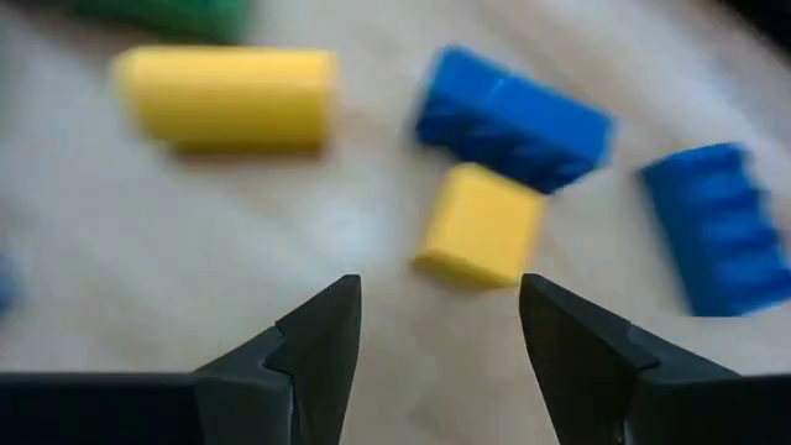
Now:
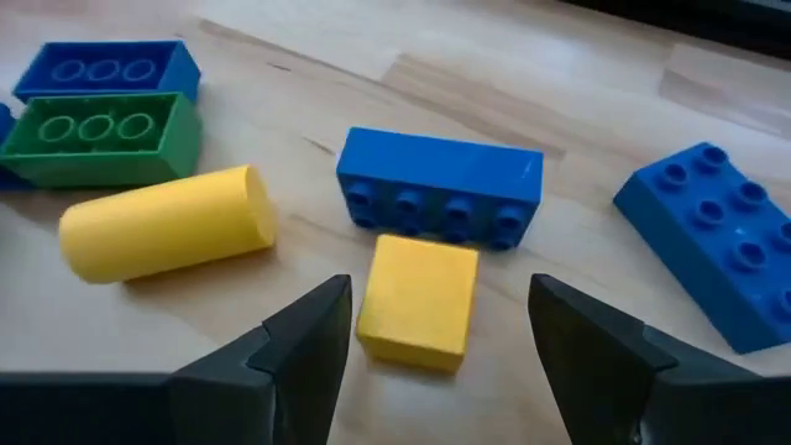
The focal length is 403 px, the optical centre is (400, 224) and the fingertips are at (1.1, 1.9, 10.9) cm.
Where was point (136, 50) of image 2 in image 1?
out of view
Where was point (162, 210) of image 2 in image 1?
[234, 83]
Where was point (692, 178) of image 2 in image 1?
[713, 175]
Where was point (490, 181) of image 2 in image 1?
[564, 137]
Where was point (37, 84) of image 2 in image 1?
out of view
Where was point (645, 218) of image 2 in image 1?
[665, 197]
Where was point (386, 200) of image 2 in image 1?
[463, 128]
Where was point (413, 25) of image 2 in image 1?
out of view
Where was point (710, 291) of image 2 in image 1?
[692, 266]
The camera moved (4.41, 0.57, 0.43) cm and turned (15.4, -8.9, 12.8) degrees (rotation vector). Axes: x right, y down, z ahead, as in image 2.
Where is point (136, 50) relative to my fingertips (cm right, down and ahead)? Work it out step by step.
Same point in image 1: out of view, so can't triangulate
Depth ≈ 17.7 cm
Right of the camera ≈ -11.8 cm
Down from the camera ≈ -7.8 cm
Offset = (right, down, depth) - fingertips = (-11.8, -7.8, 17.7) - (1.1, 1.9, 10.9) = (-12.9, -9.7, 6.8) cm
Between the fingers? no
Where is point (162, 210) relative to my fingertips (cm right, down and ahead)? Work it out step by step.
Same point in image 1: (234, 83)
Lens distortion: small
Without the rotation = (234, 83) rotated by (-15.4, 8.9, -12.8) degrees = (296, 229)
Parallax in x = 296 - 162 = 134 px
Pixels from centre = 296 - 400 = -104 px
Depth = (focal length * move right - pixels from centre * move ahead) / parallax = (403 * 4.41 - (-104) * 0.43) / 134 = (1777.23 - (-44.72)) / 134 = 1821.95 / 134 = 13.6 cm
Right of the camera = (x - centre x) * depth / focal length = (162 - 400) * 13.6 / 403 = -8.0 cm
Down from the camera = (y - centre y) * depth / focal length = (210 - 224) * 13.6 / 403 = -0.5 cm
Offset = (right, down, depth) - fingertips = (-8.0, -0.5, 13.6) - (1.1, 1.9, 10.9) = (-9.1, -2.4, 2.7) cm
Between the fingers? no
